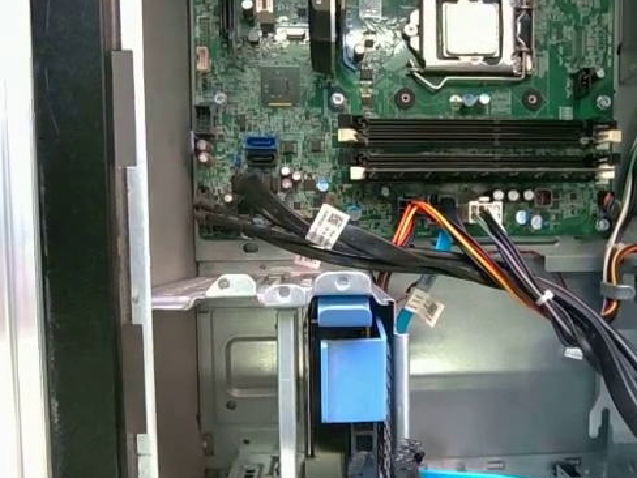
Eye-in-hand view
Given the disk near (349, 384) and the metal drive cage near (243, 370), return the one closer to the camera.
disk
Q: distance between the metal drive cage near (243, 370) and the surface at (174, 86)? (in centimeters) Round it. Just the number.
16
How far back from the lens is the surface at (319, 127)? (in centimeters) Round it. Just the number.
30
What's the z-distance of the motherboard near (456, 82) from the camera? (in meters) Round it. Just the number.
0.30
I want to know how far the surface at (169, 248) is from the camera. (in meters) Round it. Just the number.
0.24
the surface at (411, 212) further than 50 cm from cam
Nope.
